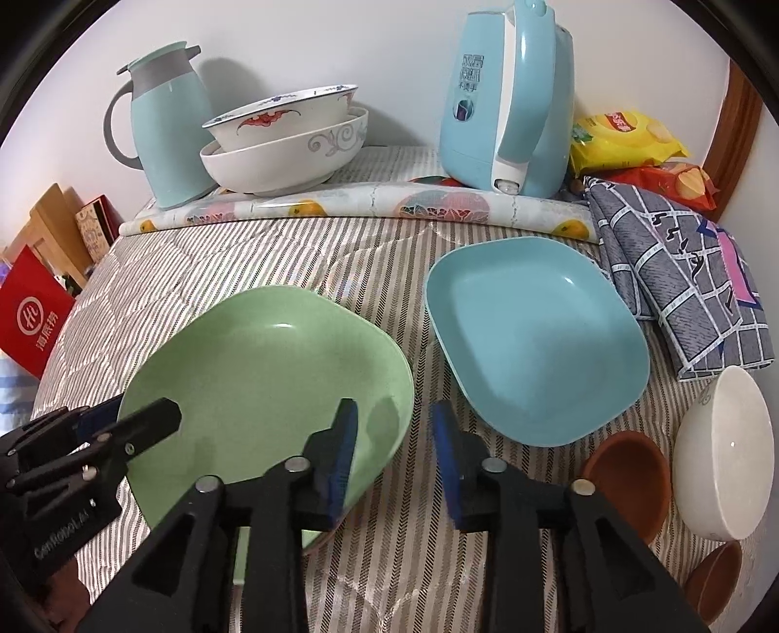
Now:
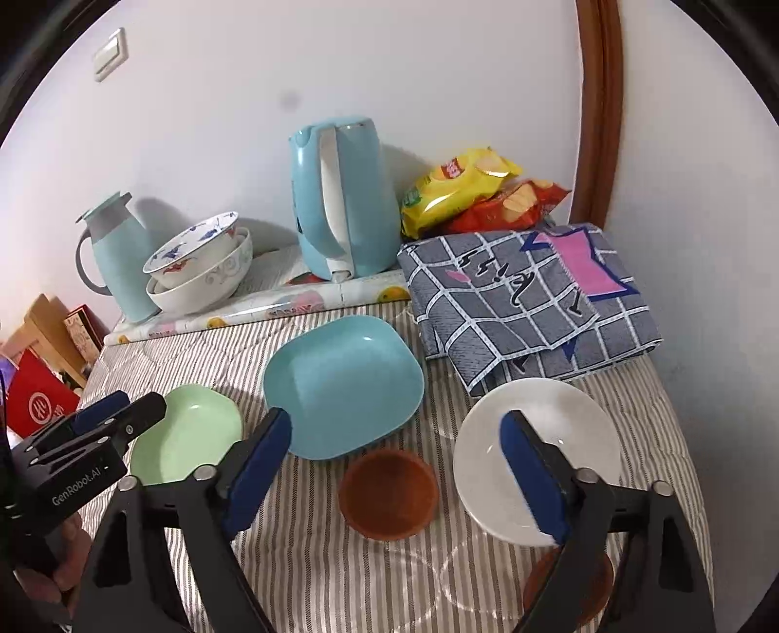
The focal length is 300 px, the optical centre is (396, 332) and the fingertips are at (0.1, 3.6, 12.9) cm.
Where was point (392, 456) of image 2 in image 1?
[638, 441]
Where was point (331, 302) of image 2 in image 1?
[498, 216]
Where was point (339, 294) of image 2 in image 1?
[511, 208]
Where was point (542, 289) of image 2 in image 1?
[708, 277]
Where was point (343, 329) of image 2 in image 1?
[534, 254]
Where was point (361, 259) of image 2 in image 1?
[538, 176]
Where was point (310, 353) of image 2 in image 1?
[483, 275]
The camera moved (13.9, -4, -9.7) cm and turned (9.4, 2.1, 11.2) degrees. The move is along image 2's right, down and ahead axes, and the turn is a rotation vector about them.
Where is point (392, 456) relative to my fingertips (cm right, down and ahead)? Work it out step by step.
Match in image 1: (638, 441)
Lens distortion: too large to triangulate
Depth by eye ≈ 21.2 cm
Right of the camera ≈ -0.3 cm
Down from the camera ≈ 9.3 cm
Offset = (right, down, depth) − fingertips = (-0.3, 9.3, 21.2) − (0.1, 3.6, 12.9) = (-0.4, 5.7, 8.3) cm
Is that point where the fingertips would close? no
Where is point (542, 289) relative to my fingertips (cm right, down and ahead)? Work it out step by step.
Match in image 1: (708, 277)
Lens distortion: too large to triangulate
Depth by eye ≈ 29.1 cm
Right of the camera ≈ 15.6 cm
Down from the camera ≈ -4.5 cm
Offset = (right, down, depth) − fingertips = (15.6, -4.5, 29.1) − (0.1, 3.6, 12.9) = (15.5, -8.1, 16.2) cm
Is that point where the fingertips would close? no
